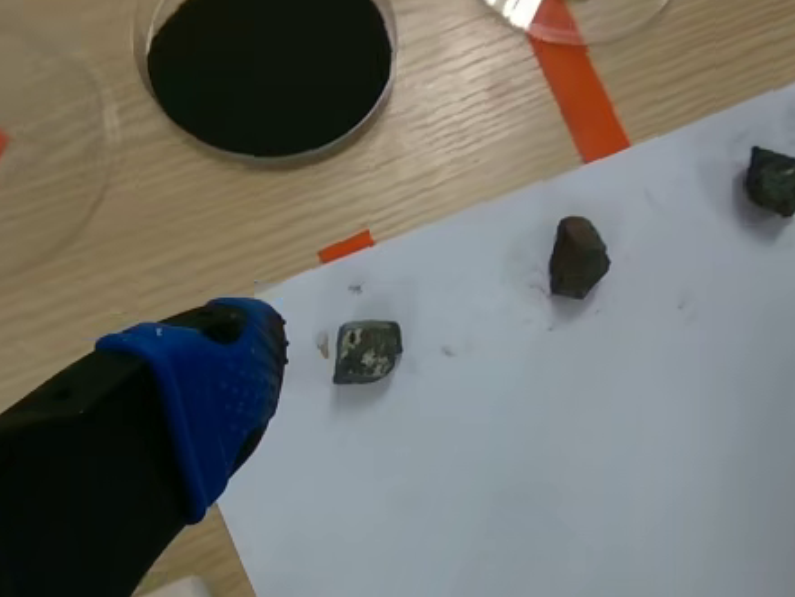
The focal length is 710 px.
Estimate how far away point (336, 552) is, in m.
0.233
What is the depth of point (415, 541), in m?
0.237
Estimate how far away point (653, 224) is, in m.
0.262
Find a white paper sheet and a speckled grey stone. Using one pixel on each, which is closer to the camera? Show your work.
White paper sheet: pixel (630, 513), depth ≈ 24.9 cm
Speckled grey stone: pixel (366, 350), depth ≈ 22.0 cm
Compare the depths: 22.0 < 24.9
Closer: speckled grey stone
